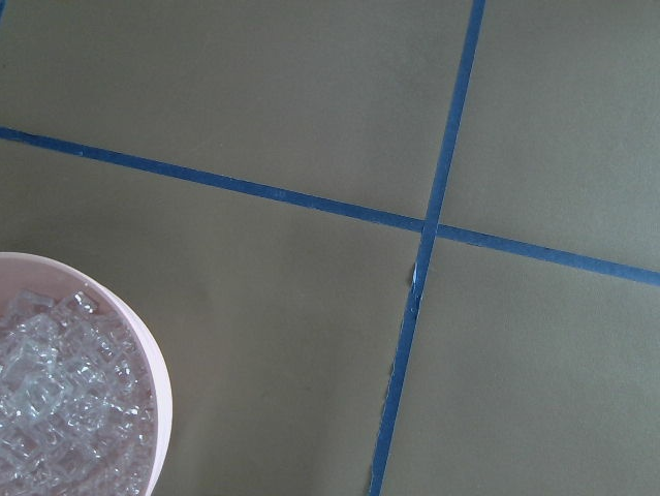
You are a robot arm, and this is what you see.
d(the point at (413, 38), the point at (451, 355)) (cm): 25.7
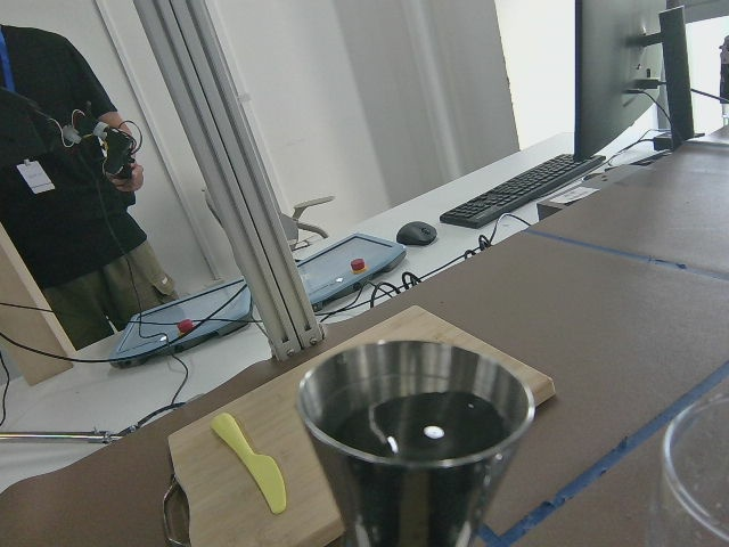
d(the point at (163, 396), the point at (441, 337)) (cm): 55.4
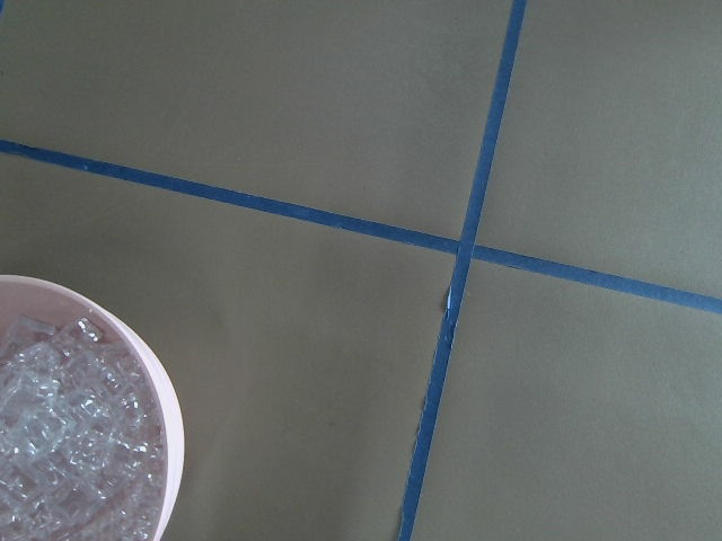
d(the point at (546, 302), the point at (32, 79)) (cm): 42.6
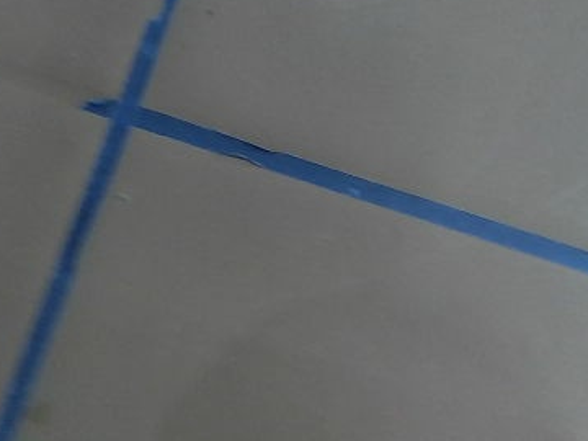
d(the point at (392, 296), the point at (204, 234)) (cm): 9.2
